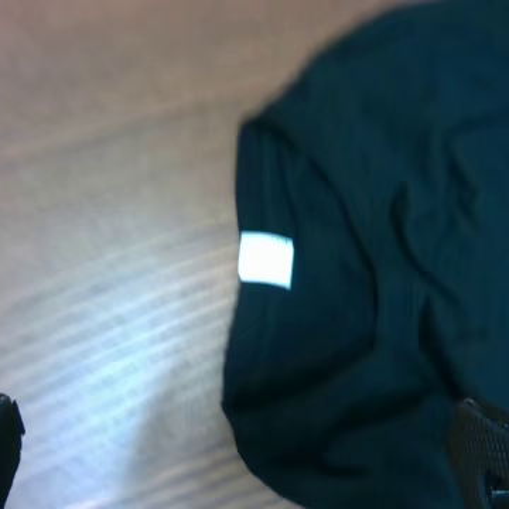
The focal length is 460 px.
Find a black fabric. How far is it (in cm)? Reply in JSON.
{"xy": [489, 283], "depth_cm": 28.3}
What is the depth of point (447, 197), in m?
0.296
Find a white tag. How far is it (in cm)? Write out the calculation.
Location: (267, 248)
Opposite edges: (240, 257), (292, 262)
Apparent span = √((292 - 240)² + (262 - 257)²) = 52 px
Real span ≈ 3.2 cm
Depth = focal length × real span / apparent span = 460 × 3.2 / 52 = 28.3 cm
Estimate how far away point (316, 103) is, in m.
0.294
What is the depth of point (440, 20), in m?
0.321
